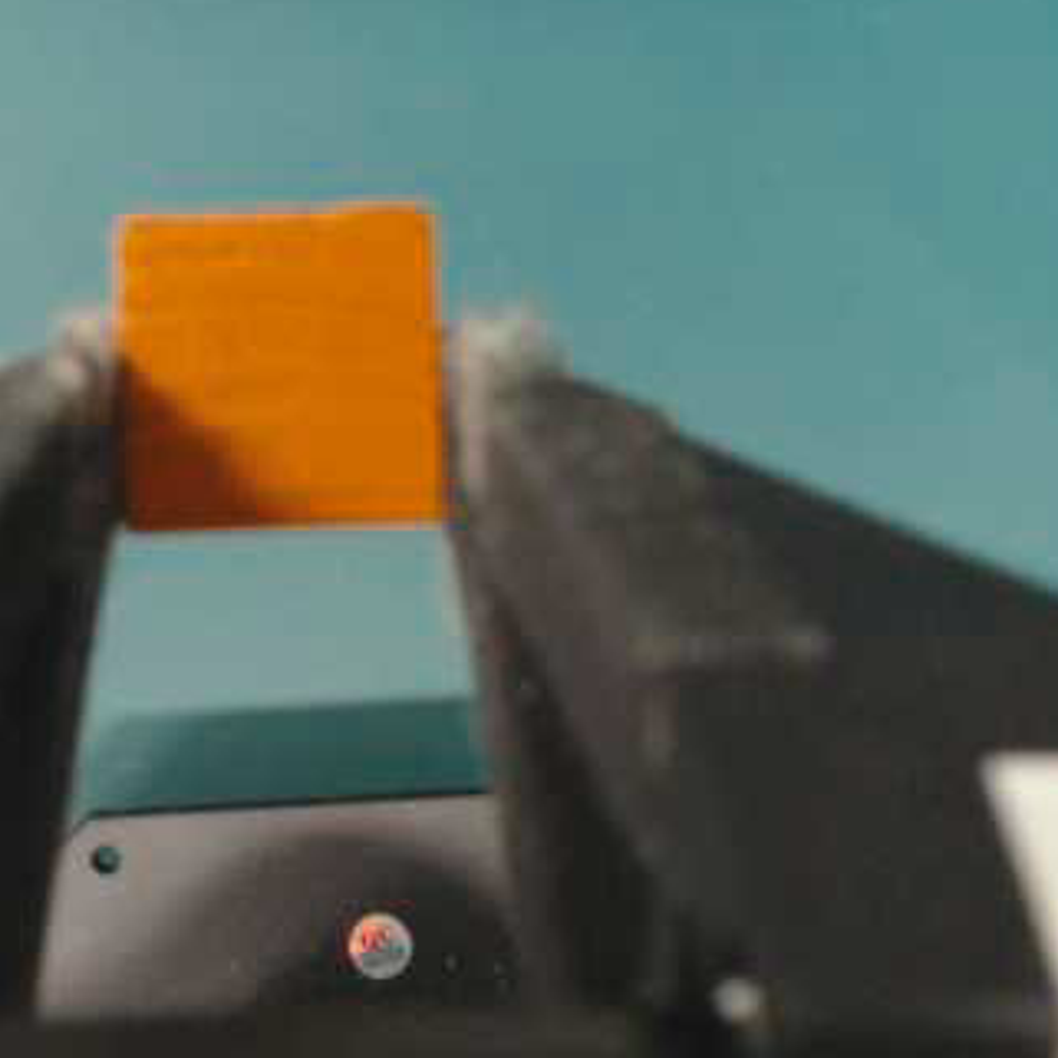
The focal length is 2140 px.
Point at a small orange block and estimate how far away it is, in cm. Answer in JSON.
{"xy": [278, 331], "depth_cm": 15.5}
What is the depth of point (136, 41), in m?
0.387
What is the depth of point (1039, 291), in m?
0.379
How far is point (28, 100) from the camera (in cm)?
38.6
